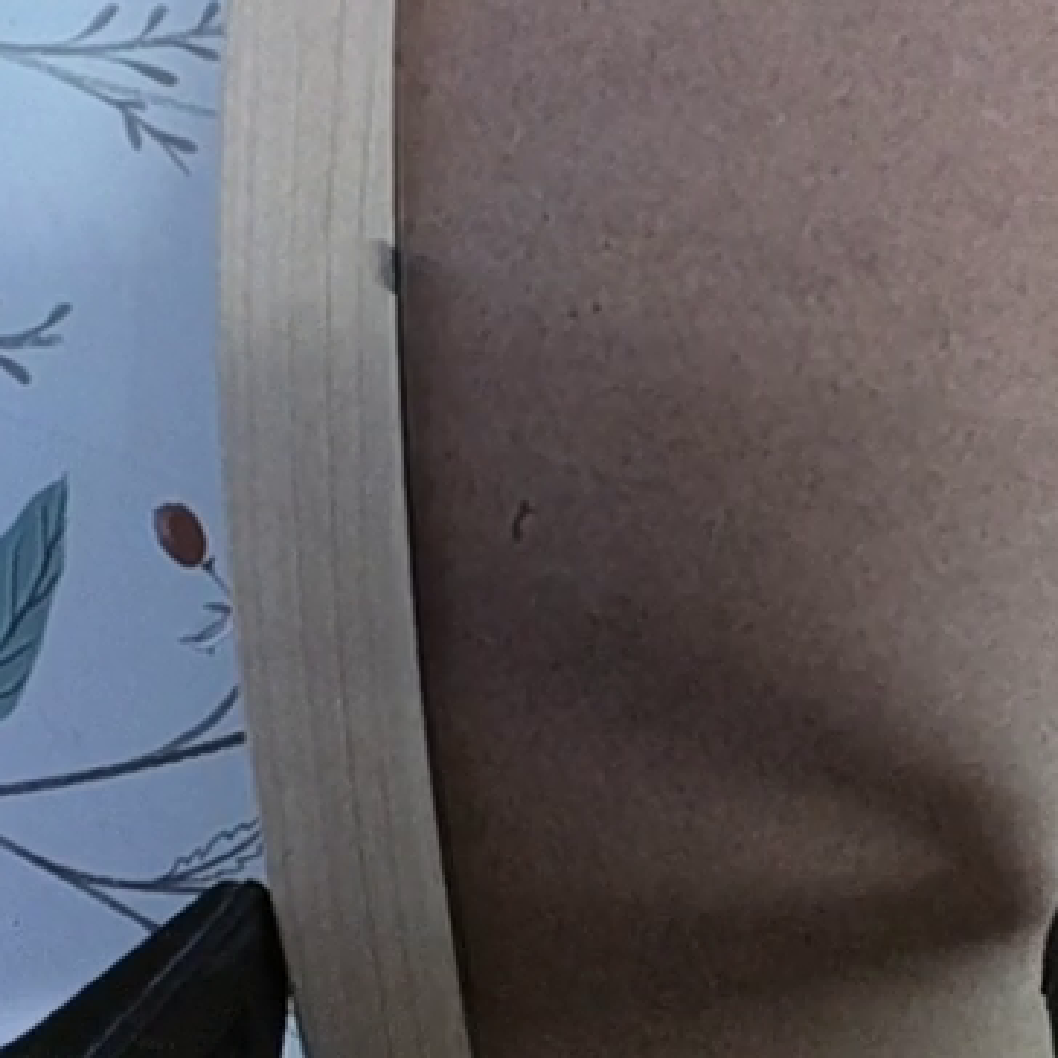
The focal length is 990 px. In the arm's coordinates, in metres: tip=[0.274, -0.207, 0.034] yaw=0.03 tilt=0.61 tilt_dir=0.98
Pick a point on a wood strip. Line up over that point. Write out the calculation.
Wood strip: at (309, 196)
Where the gripper would land: (634, 909)
Gap right in the picture ~ -0.035 m
Gap up in the picture ~ 0.077 m
Picture right, in the arm's axes = (cos(yaw), sin(yaw)) = (cos(0.03), sin(0.03)) = (1.000, 0.030)
Picture up, in the arm's axes = (-sin(yaw), cos(yaw)) = (-0.030, 1.000)
Move = gap right * picture right + gap up * picture up = -0.035 * (1.000, 0.030) + 0.077 * (-0.030, 1.000) = (-0.037, 0.076) m
Target = tip + move = (0.274, -0.207) + (-0.037, 0.076) = (0.237, -0.131) m
Distance to move = sqrt((-0.037)**2 + 0.076**2) = 0.085 m
Lined up before the move (within 0.02 m)? 0.085 >= 0.02, so no
